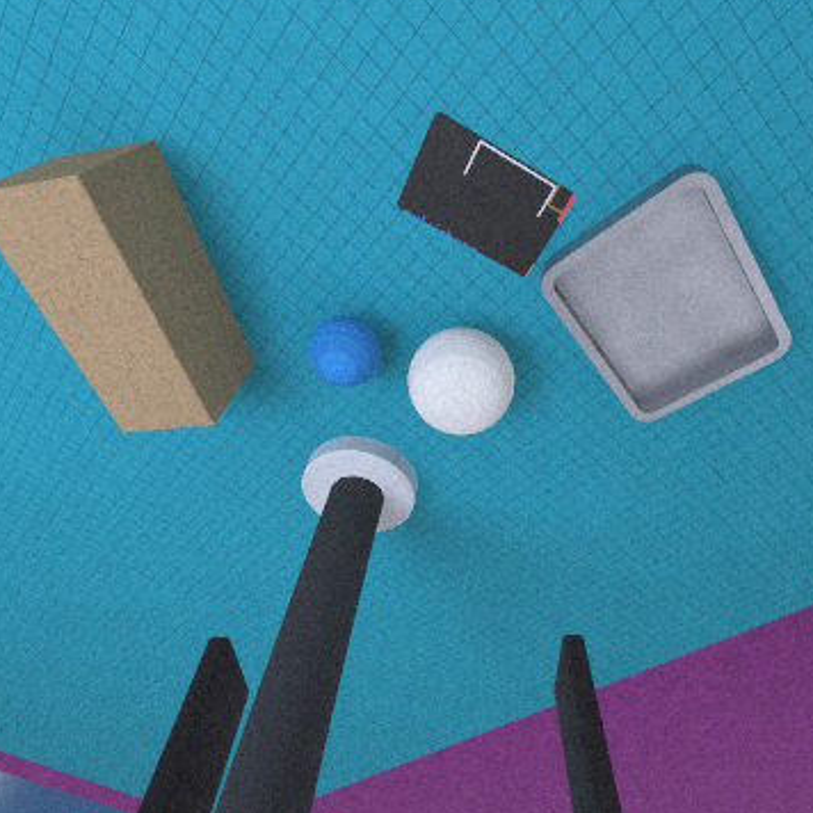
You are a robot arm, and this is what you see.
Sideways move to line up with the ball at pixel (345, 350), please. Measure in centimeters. Left 6 centimeters.
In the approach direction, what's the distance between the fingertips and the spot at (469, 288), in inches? Approx. 11 inches.
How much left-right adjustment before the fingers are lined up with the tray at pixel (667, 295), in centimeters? Right 14 centimeters.
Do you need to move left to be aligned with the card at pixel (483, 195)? No.
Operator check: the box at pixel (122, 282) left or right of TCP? Left.
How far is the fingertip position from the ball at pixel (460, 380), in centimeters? Approx. 24 centimeters.
